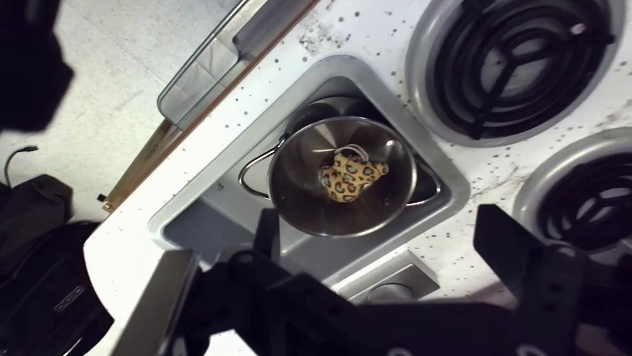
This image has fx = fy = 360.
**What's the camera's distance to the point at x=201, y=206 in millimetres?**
379mm

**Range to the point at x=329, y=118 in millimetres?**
268mm

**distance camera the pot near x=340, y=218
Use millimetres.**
338mm

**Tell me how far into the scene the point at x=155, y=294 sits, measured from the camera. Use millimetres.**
97mm

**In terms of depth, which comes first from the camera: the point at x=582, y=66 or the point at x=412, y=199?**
The point at x=582, y=66

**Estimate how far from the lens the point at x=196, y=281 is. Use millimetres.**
104mm

